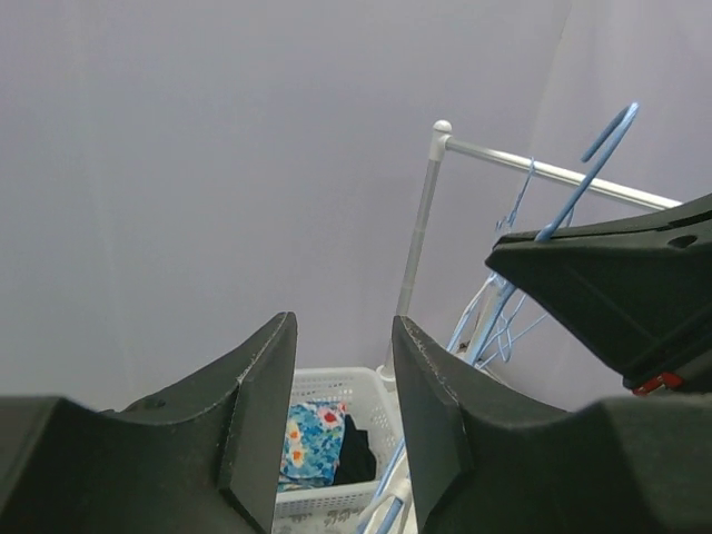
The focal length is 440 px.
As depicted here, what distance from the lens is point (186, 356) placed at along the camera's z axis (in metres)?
0.781

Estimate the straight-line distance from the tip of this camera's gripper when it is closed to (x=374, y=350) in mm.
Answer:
889

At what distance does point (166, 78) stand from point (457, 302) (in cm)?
78.6

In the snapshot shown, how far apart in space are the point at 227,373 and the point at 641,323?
0.598ft

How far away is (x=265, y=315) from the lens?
82.4cm

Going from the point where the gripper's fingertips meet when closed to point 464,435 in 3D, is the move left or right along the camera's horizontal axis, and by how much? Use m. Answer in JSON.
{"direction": "right", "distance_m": 0.017}

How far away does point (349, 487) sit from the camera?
2.073 feet

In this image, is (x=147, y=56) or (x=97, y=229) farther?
(x=97, y=229)

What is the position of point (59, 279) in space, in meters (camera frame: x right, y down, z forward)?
(-0.416, 0.013, 0.625)

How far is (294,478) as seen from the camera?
69.7 centimetres

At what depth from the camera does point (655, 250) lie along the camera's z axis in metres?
0.174

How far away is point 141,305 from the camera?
27.60 inches

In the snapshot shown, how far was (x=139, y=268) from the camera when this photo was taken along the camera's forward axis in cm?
67.4

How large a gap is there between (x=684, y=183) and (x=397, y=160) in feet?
1.536

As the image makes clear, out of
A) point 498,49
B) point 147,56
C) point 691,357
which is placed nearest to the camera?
point 691,357

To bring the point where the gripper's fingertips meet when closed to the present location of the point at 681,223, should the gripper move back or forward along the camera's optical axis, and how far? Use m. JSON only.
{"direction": "forward", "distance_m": 0.030}

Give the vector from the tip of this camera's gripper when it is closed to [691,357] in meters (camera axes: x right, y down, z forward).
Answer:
(0.141, 0.017, 0.025)

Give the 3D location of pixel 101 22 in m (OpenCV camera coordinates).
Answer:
(-0.298, -0.301, 0.523)

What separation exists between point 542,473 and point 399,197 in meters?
0.835

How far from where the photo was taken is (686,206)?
0.607 ft

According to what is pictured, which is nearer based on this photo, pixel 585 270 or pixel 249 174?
pixel 585 270

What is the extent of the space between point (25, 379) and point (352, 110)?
667 millimetres

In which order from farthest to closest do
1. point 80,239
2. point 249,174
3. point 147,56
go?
1. point 249,174
2. point 80,239
3. point 147,56

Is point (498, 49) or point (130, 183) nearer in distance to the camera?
point (130, 183)

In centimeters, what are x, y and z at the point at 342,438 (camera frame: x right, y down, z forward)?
(-0.9, 29.4, 76.3)

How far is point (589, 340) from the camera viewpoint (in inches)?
8.05

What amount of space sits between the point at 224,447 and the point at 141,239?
0.665 m
